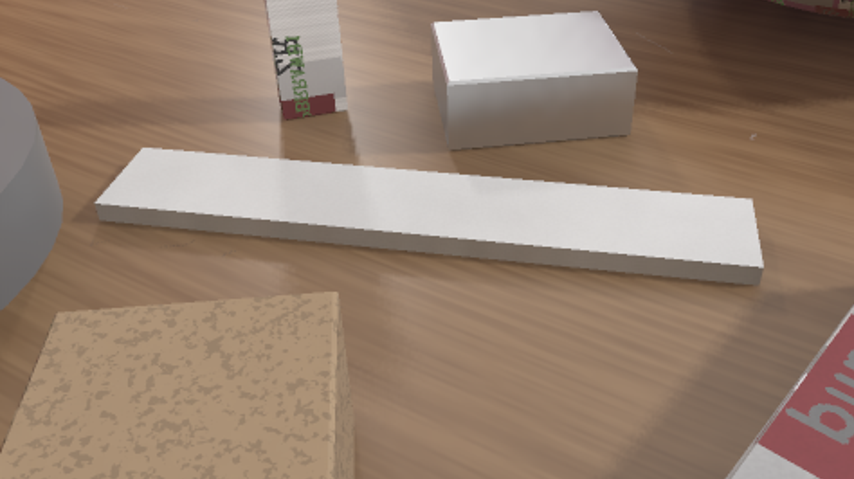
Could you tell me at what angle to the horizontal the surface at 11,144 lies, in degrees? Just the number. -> 0
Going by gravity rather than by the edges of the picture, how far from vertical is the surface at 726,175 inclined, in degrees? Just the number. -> 90
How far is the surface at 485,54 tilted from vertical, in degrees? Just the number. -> 90
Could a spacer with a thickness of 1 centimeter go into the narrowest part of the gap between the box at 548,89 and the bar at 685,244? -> Yes.
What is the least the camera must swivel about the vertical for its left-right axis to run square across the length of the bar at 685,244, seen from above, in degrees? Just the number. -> 77
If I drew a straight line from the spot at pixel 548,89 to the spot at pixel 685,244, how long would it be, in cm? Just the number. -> 6
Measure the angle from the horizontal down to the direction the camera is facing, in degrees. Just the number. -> 38
